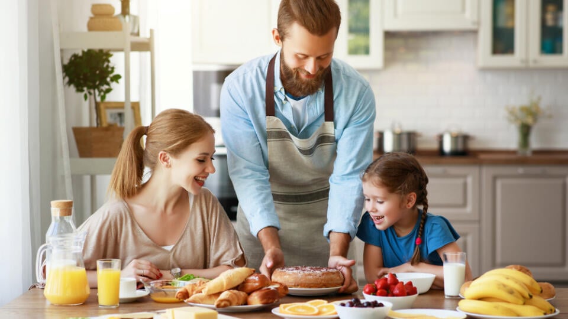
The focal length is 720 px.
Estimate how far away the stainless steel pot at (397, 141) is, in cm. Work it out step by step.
Edges: (377, 141), (417, 142)
Physical size: about 29.4 cm
Size in the image = sqrt((417 - 377)^2 + (142 - 141)^2) = 40 px
Depth = focal length * physical size / size in the image = 720 * 29.4 / 40 = 529.2 cm
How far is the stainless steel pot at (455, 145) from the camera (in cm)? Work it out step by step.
Edges: (437, 137), (470, 137)
Physical size: about 23.6 cm
Size in the image = 470 - 437 = 33 px
Depth = focal length * physical size / size in the image = 720 * 23.6 / 33 = 514.9 cm
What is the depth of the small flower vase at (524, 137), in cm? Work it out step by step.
Edges: (524, 123), (524, 155)
Physical size: about 23.9 cm
Size in the image = 155 - 123 = 32 px
Depth = focal length * physical size / size in the image = 720 * 23.9 / 32 = 537.8 cm
